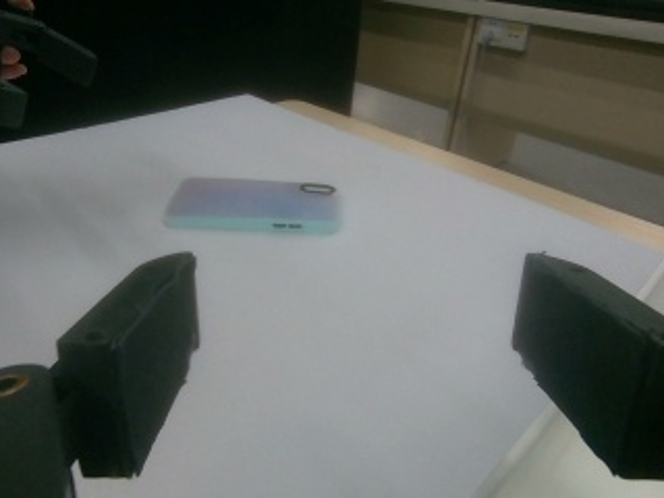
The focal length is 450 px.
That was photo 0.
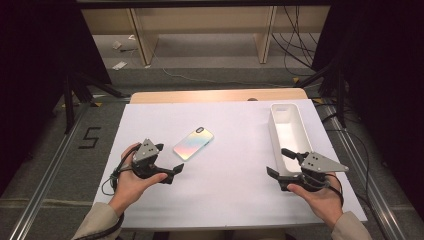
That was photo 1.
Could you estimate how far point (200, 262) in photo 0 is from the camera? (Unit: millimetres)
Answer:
327 mm
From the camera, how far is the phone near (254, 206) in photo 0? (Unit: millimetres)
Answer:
403 mm
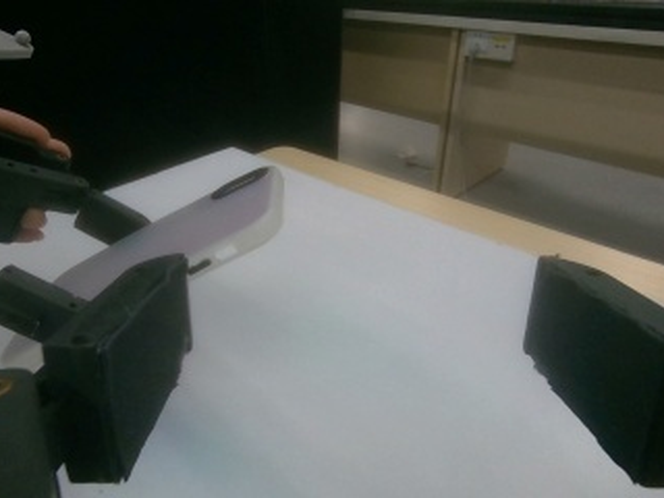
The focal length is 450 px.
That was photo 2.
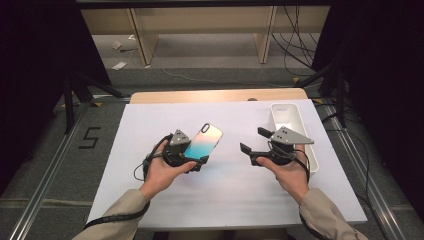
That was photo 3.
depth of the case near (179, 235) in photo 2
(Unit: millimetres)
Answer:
203 mm
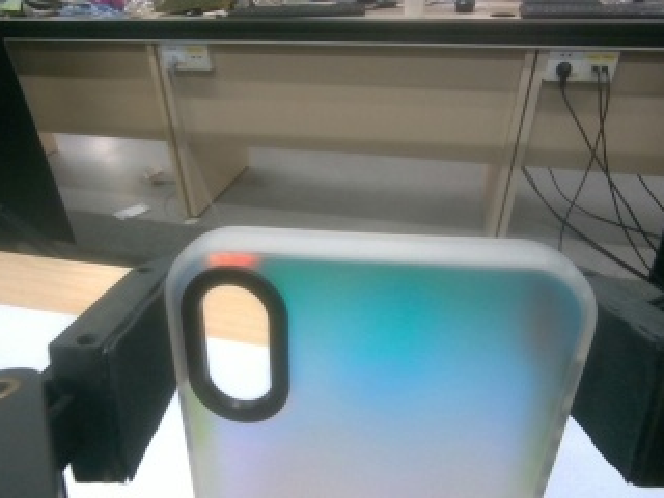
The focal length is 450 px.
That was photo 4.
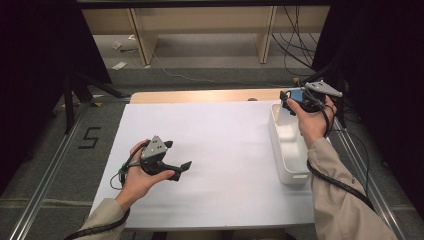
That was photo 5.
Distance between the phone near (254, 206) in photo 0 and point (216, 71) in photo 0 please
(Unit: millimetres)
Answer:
1134 mm
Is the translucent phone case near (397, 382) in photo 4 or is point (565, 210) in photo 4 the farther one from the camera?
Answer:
point (565, 210) in photo 4
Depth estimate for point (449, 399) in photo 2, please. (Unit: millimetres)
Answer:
270 mm
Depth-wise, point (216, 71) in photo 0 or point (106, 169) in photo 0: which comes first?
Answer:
point (106, 169) in photo 0
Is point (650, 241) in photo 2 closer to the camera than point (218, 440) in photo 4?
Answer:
no
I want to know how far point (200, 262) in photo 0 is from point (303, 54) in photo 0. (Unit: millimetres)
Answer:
1420 mm
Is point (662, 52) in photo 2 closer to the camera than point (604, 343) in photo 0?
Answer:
no
